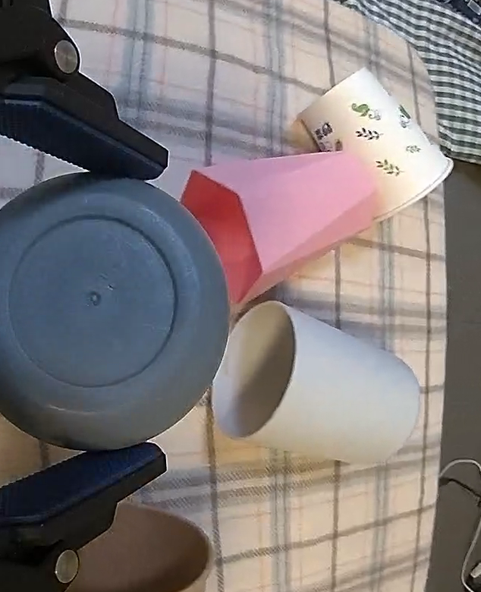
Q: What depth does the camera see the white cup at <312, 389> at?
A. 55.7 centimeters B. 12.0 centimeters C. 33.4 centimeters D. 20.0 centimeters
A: D
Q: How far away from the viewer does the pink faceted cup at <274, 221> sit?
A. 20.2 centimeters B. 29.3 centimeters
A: A
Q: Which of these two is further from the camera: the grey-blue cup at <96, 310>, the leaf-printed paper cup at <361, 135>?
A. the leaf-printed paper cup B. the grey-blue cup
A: A
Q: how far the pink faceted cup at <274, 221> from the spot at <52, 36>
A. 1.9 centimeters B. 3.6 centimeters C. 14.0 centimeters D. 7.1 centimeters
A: C
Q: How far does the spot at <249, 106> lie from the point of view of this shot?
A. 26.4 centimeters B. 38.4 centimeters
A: A
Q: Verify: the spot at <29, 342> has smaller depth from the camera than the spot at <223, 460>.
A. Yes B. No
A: A
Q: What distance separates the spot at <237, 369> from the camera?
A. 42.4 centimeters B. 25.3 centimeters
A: B
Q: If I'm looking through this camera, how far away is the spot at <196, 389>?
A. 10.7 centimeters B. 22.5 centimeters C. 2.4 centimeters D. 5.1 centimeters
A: A
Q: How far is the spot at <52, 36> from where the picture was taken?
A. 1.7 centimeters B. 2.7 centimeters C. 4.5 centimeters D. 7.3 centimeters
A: D
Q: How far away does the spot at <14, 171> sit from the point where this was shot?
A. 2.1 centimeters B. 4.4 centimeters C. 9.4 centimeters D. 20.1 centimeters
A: D
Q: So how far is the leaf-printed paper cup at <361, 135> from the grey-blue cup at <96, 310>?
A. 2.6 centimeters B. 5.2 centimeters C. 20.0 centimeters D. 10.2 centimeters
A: C
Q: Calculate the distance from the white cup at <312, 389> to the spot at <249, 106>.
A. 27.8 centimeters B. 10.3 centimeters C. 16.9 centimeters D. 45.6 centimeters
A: C
